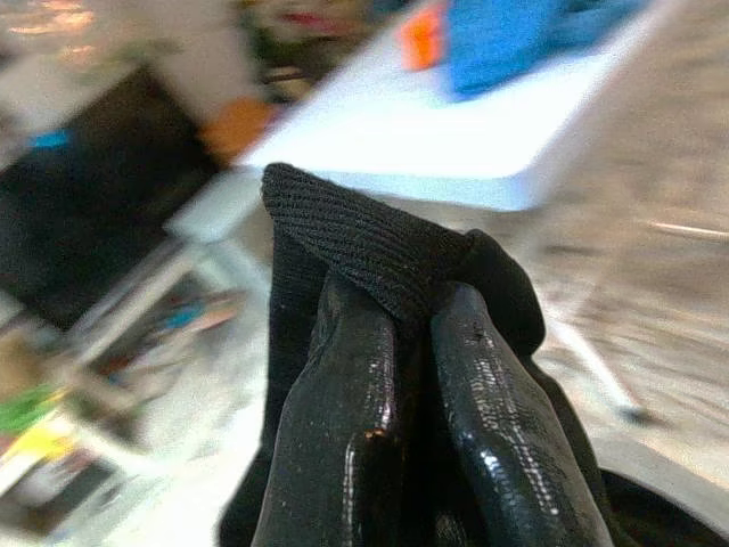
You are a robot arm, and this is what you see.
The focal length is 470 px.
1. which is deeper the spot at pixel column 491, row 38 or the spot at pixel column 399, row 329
the spot at pixel column 491, row 38
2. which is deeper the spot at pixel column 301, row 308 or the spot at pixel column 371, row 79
the spot at pixel column 371, row 79
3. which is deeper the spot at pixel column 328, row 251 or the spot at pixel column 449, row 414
the spot at pixel column 328, row 251
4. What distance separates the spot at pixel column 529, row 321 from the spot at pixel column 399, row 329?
58 mm
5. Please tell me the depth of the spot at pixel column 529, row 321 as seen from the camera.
118 mm
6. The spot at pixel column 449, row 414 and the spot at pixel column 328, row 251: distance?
35 mm
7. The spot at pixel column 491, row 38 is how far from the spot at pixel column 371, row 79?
401 mm
